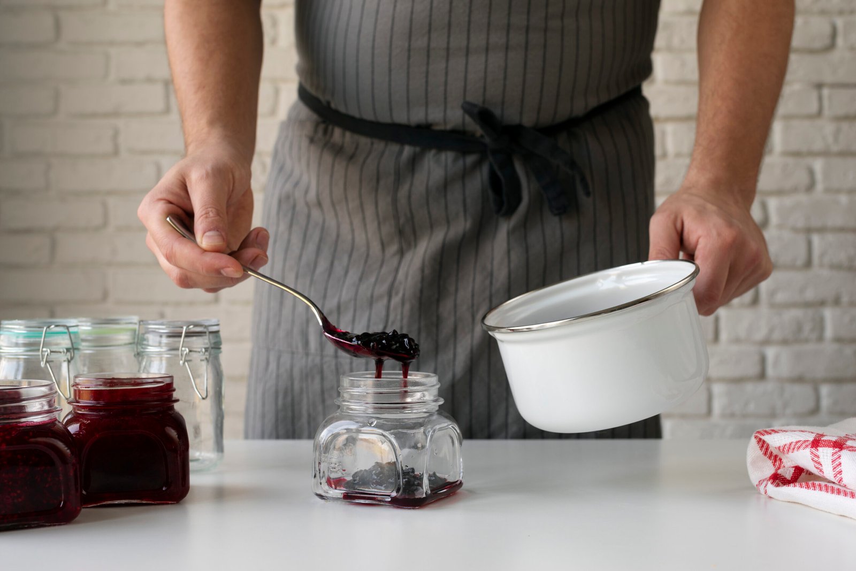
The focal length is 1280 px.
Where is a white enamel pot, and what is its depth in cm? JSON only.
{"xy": [603, 347], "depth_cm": 83.2}
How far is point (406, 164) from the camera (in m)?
1.215
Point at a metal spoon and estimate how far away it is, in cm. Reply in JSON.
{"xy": [325, 324], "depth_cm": 96.4}
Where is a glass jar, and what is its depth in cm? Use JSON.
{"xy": [190, 379], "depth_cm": 99.5}
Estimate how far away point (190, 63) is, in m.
1.148
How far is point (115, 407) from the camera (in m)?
0.857
